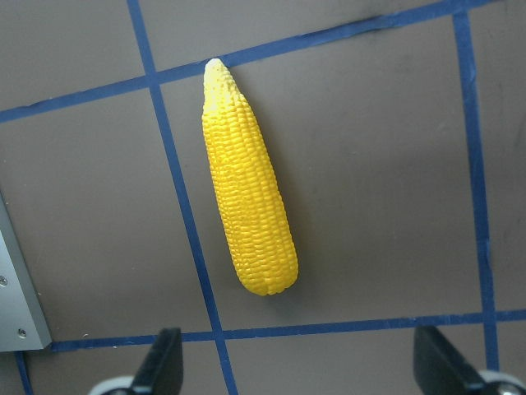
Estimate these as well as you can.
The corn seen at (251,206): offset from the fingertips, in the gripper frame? Left 0.9 inches, up 1.5 inches and forward 4.9 inches
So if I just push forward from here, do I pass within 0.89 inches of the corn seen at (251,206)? No
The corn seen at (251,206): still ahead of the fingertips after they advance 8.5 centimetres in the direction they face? Yes
